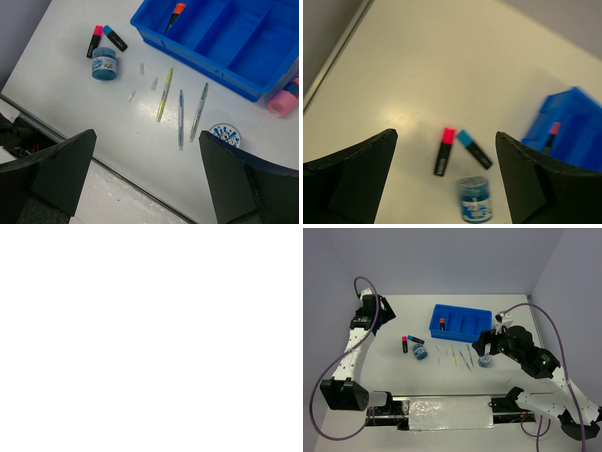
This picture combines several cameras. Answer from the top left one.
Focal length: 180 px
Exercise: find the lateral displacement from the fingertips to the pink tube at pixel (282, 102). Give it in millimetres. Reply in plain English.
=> In the left-right direction, the pink tube at pixel (282, 102) is displaced from the claw by 251 mm to the right.
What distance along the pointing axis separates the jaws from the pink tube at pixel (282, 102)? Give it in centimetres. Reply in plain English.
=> Measured along the approach axis, the fingertips are short of the pink tube at pixel (282, 102) by 15.7 cm.
